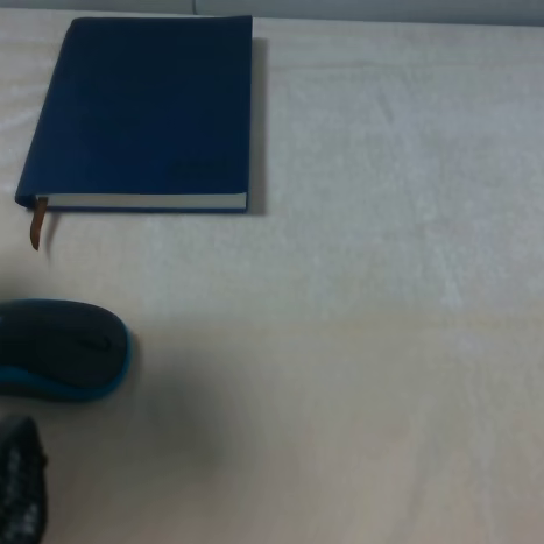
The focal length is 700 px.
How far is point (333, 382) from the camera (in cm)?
41.2
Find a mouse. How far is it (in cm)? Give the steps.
Pixel: (54, 350)
Edges: (36, 397), (46, 299)
Span in pixels = √((46 − 36)² + (397 − 299)²) = 99 px
Physical span ≈ 5.4 cm
Distance from the camera = focal length × physical span / span in pixels = 700 × 5.4 / 99 = 38.2 cm
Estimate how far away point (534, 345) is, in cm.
43.2
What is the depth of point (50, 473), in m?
0.375
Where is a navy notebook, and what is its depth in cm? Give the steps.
Pixel: (142, 128)
Edges: (42, 111), (249, 114)
Span in pixels = √((249 − 42)² + (114 − 111)²) = 207 px
Physical span ≈ 15.4 cm
Distance from the camera = focal length × physical span / span in pixels = 700 × 15.4 / 207 = 52.1 cm
